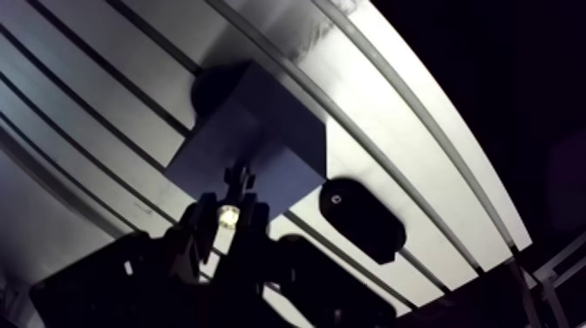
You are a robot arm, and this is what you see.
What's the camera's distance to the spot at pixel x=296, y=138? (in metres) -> 0.199
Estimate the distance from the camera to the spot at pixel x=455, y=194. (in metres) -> 0.281
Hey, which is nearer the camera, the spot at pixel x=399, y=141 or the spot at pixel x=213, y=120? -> spot at pixel x=213, y=120
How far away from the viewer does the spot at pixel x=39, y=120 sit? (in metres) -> 0.271
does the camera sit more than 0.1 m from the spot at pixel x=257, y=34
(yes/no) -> Yes
